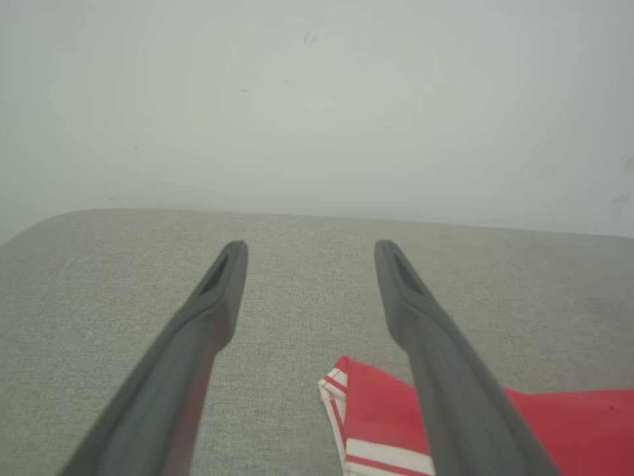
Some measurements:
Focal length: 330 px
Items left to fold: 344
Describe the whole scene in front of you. My two grey gripper fingers reach in from the bottom over a plain grey surface. A piece of red cloth with white stripes lies at the lower right, partly hidden by a finger and cut off by the edge of the view. A pale, plain wall fills the background.
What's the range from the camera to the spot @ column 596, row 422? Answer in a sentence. The distance from the camera to the spot @ column 596, row 422 comes out to 23.8 cm.
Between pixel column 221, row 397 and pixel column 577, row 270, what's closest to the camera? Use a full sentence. Between pixel column 221, row 397 and pixel column 577, row 270, the lens is nearest to pixel column 221, row 397.
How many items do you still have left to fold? 344 items
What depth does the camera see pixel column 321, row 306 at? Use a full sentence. From the viewpoint of this photo, pixel column 321, row 306 is 32.9 cm away.
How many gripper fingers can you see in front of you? Two fingers
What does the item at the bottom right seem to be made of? Fabric
